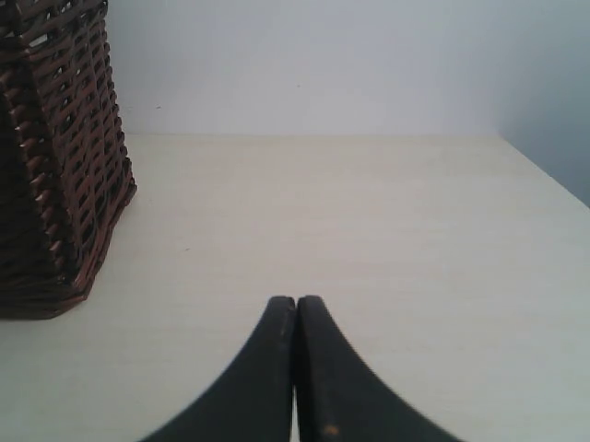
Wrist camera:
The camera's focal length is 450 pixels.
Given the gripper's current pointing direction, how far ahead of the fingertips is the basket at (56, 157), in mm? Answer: 217 mm
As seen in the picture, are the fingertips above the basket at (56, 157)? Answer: no
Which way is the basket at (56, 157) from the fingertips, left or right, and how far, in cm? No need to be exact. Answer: left: 17 cm
